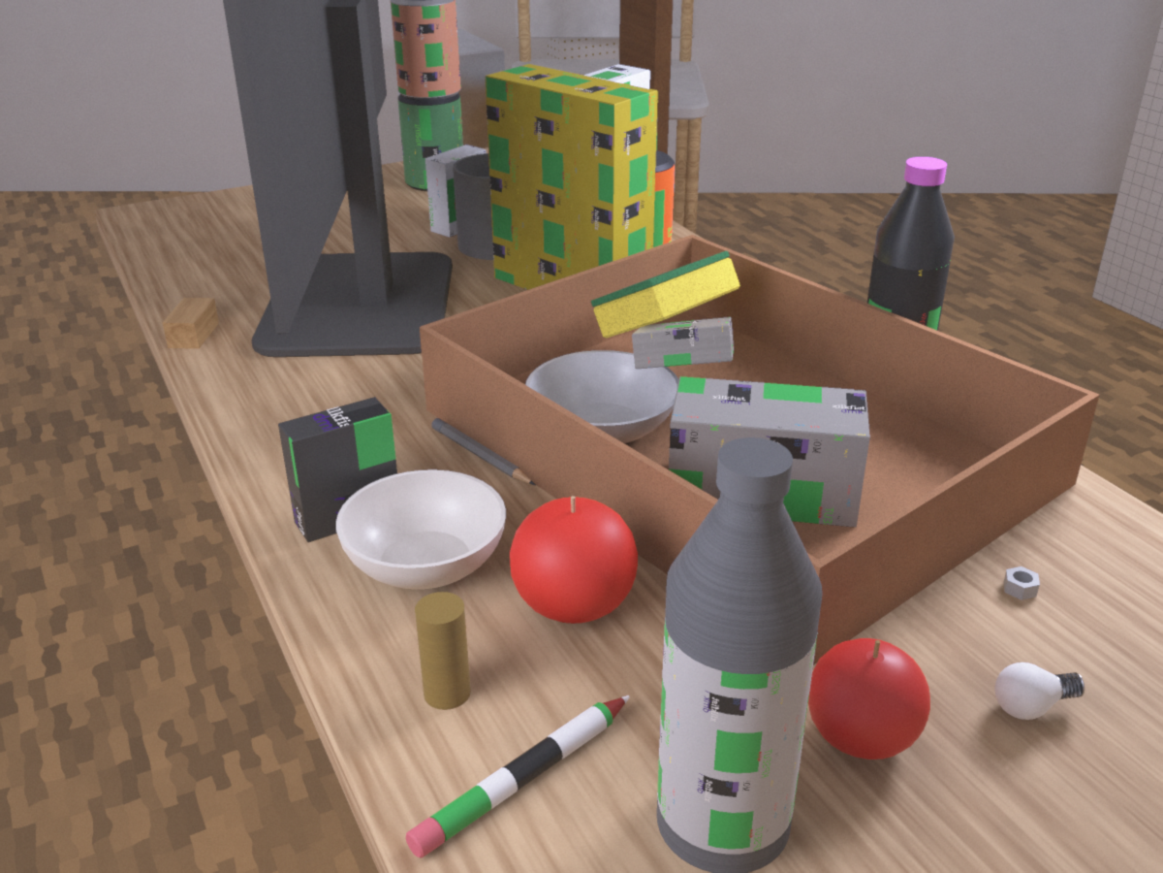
### How far into the scene is the pencil located at (481,451), counting from the camera, in meters? Digits only.
0.86

### In three-dimensional space, how far apart are the box located at (785,419) and the bowl located at (422,528), in meters? Digits only.
0.26

### How far off is the spot at (940,421) from whoever took this picture, in meters? Digits only.
0.90

### From the camera, how far is the box located at (785,419), in meters? Digits only.
0.76

### What is the distance between the camera and the bowl located at (422,528), in meters? Digits only.
0.78

### Tell me the distance between the camera and the spot at (170,403). Measure in meters. Digits only.
2.23

